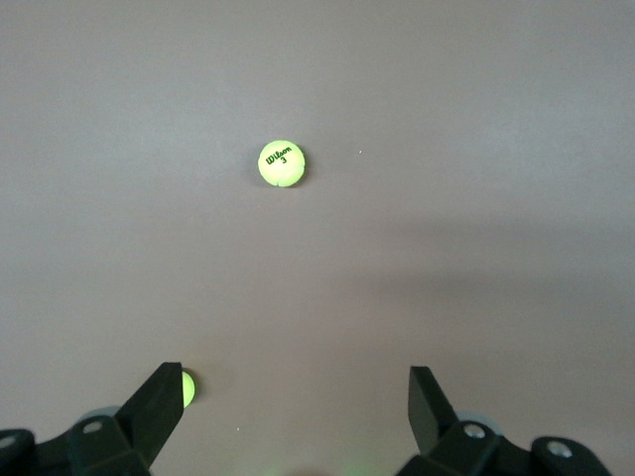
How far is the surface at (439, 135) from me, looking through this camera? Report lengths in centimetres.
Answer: 60.0 centimetres
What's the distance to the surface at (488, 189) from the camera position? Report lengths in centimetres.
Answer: 61.3 centimetres
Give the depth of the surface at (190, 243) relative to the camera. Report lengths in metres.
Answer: 0.635 metres
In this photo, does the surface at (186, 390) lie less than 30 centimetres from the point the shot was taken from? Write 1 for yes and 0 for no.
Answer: 0
